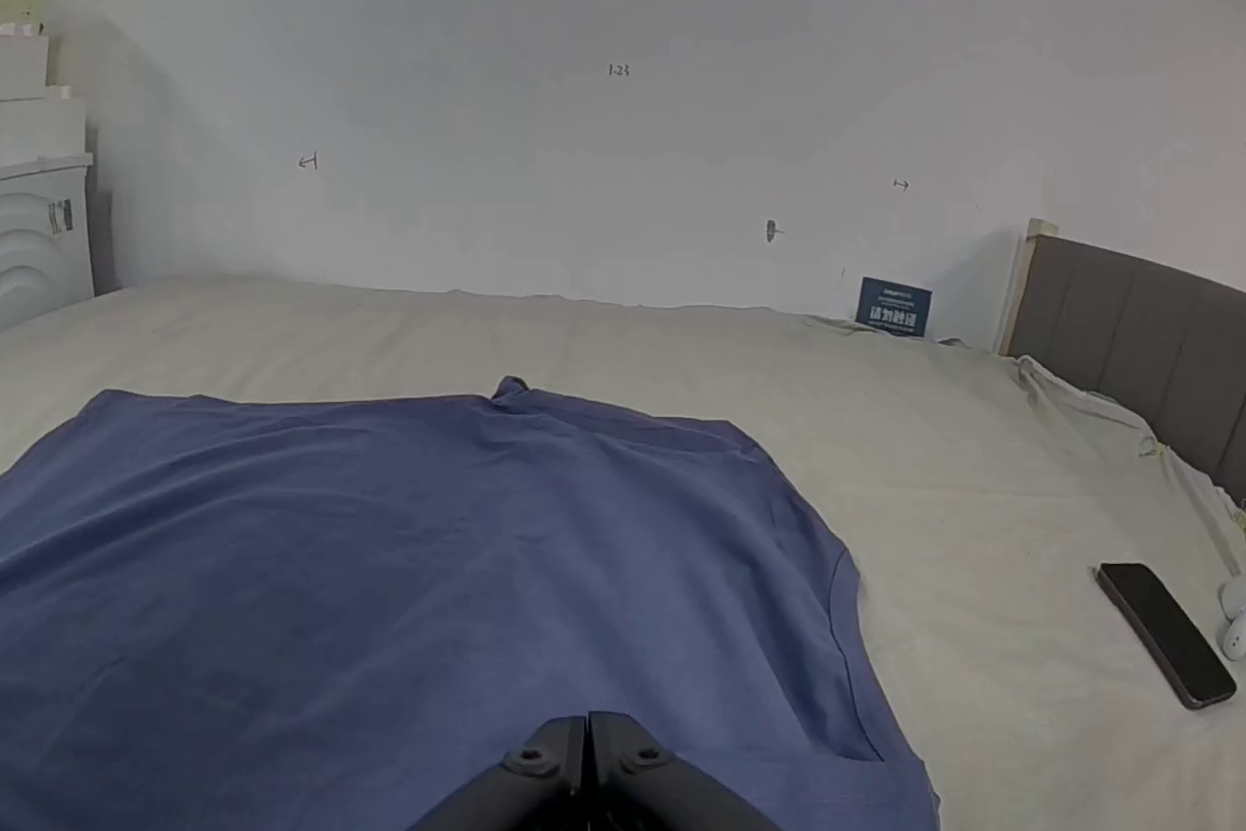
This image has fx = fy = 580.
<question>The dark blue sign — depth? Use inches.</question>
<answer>about 45.7 in</answer>
